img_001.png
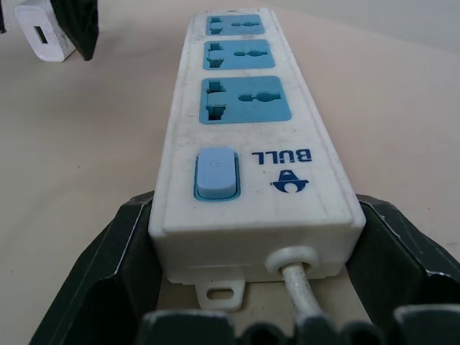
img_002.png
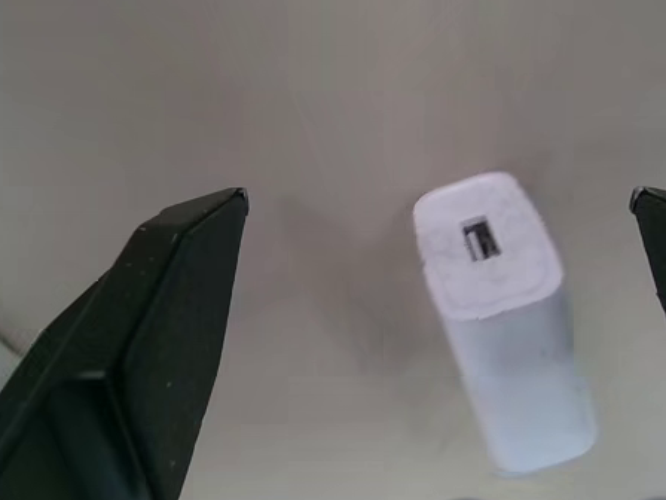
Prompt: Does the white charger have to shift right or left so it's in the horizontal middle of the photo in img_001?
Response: right

